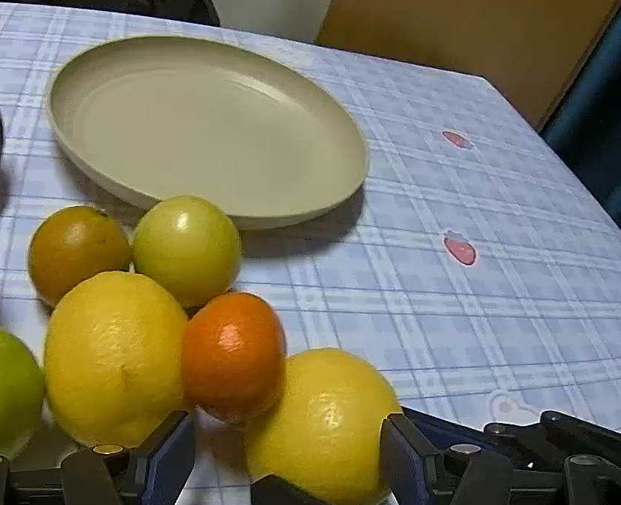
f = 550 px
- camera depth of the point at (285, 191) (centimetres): 34
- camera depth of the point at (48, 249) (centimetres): 20
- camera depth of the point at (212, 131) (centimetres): 35
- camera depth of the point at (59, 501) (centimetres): 9
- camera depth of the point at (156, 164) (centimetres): 31
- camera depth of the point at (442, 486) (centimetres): 10
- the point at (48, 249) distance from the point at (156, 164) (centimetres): 12
